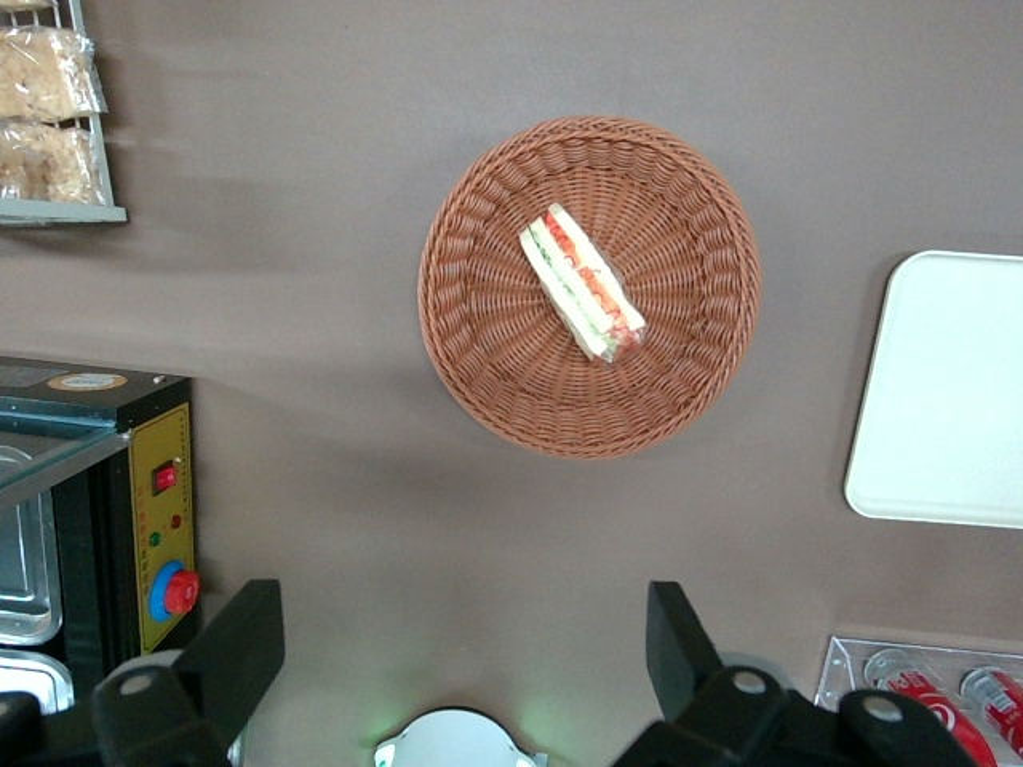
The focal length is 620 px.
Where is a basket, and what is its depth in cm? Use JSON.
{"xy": [656, 206], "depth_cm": 55.4}
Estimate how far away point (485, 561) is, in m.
0.661
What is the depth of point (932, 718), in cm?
9.5
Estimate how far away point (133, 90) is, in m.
0.557
